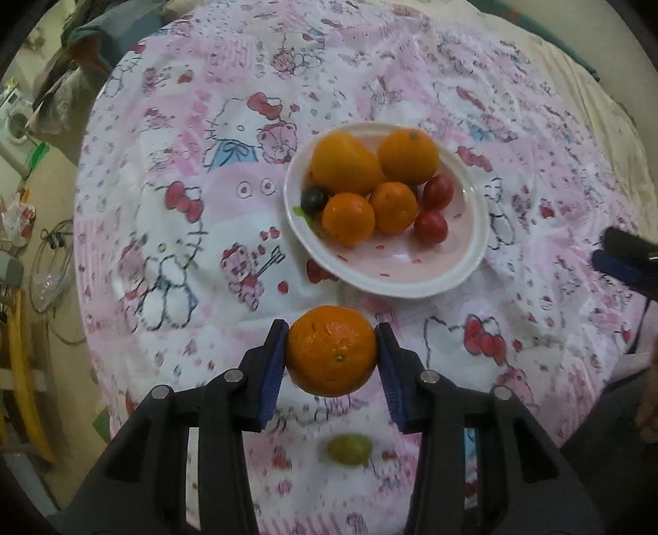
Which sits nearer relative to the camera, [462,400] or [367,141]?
[462,400]

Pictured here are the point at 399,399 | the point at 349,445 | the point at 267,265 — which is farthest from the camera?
the point at 267,265

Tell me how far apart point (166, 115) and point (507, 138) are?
0.47 m

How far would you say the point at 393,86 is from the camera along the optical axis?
0.970ft

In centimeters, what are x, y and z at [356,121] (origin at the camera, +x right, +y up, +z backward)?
(3.0, 16.5, -26.0)

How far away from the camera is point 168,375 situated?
151 millimetres

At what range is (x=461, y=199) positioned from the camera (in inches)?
9.31

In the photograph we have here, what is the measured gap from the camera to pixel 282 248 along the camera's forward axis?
0.664 feet

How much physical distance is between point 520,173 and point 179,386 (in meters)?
0.45

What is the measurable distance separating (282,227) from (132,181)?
18.0 cm

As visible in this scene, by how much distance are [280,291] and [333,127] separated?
0.618 feet

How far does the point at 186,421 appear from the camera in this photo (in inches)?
2.36

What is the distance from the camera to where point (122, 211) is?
0.19 m

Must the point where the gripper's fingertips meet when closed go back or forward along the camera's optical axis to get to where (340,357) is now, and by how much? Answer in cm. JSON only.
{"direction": "back", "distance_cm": 3.5}

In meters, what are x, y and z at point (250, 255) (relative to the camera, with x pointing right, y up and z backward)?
(-0.064, 0.007, -0.197)

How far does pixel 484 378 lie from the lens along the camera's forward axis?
0.585 feet

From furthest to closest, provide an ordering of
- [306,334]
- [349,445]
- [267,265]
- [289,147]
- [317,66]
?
[317,66]
[289,147]
[267,265]
[349,445]
[306,334]

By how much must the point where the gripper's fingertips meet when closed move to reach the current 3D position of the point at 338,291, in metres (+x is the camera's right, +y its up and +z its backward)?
(0.007, 0.013, -0.071)

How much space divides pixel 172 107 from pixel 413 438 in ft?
1.46

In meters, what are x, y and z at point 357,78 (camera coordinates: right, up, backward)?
(0.038, 0.260, -0.286)

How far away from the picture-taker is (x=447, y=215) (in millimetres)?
238

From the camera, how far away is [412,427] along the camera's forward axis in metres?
0.06

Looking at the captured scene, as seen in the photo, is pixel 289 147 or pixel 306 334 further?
pixel 289 147

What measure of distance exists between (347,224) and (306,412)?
14.7 cm

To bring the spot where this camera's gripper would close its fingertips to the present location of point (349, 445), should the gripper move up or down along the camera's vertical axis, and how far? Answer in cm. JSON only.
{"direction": "down", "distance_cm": 9.2}

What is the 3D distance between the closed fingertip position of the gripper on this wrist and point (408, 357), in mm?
52

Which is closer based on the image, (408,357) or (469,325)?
(408,357)
